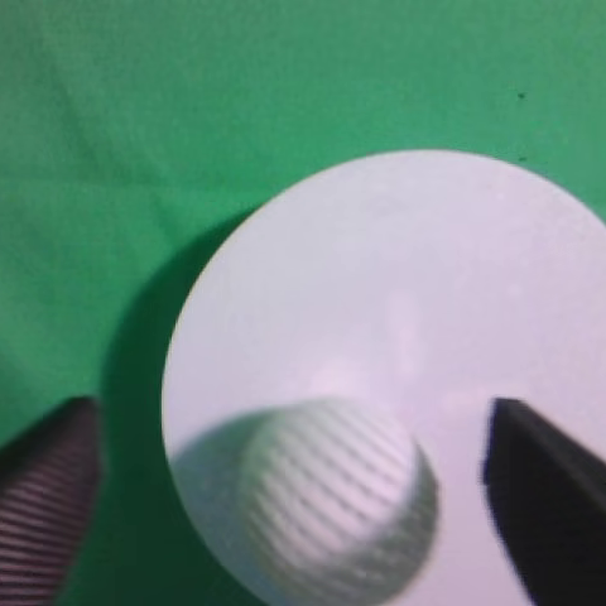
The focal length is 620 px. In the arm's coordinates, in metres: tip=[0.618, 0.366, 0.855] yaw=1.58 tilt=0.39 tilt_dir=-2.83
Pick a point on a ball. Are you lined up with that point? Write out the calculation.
Ball: pixel (338, 499)
Going straight down, the gripper lands at: (297, 445)
Offset right in the picture ≈ 0.008 m
Offset up in the picture ≈ -0.004 m
Picture right, in the arm's axes = (cos(yaw), sin(yaw)) = (cos(1.58), sin(1.58)) = (-0.009, 1.000)
Picture up, in the arm's axes = (-sin(yaw), cos(yaw)) = (-1.000, -0.009)
Move = offset right · picture right + offset up · picture up = 0.008 · (-0.009, 1.000) + (-0.004) · (-1.000, -0.009) = (0.004, 0.008) m
New position = tip + move = (0.618, 0.366) + (0.004, 0.008) = (0.622, 0.374) m
Distance to move = √(0.004² + 0.008²) = 0.009 m
Lined up (within 0.02 m)? 0.009 < 0.02, so yes
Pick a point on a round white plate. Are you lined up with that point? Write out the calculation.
Round white plate: pixel (475, 291)
Going straight down, the gripper lands at: (297, 445)
Offset right in the picture ≈ 0.039 m
Offset up in the picture ≈ 0.031 m
Picture right, in the arm's axes = (cos(yaw), sin(yaw)) = (cos(1.58), sin(1.58)) = (-0.009, 1.000)
Picture up, in the arm's axes = (-sin(yaw), cos(yaw)) = (-1.000, -0.009)
Move = offset right · picture right + offset up · picture up = 0.039 · (-0.009, 1.000) + 0.031 · (-1.000, -0.009) = (-0.031, 0.039) m
New position = tip + move = (0.618, 0.366) + (-0.031, 0.039) = (0.587, 0.405) m
Distance to move = √((-0.031)² + 0.039²) = 0.050 m
Lined up (within 0.02 m)? 0.050 ≥ 0.02, so no
